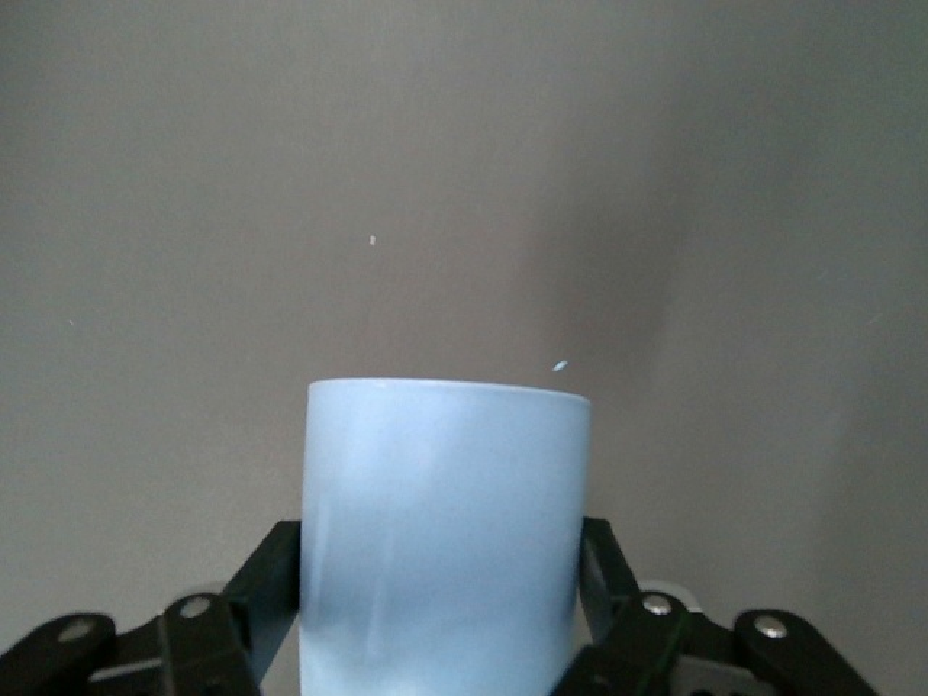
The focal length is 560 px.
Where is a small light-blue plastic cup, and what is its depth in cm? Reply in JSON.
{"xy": [442, 486], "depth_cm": 12.0}
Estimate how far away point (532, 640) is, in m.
0.125
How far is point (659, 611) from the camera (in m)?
0.107
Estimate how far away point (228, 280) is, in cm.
37.3
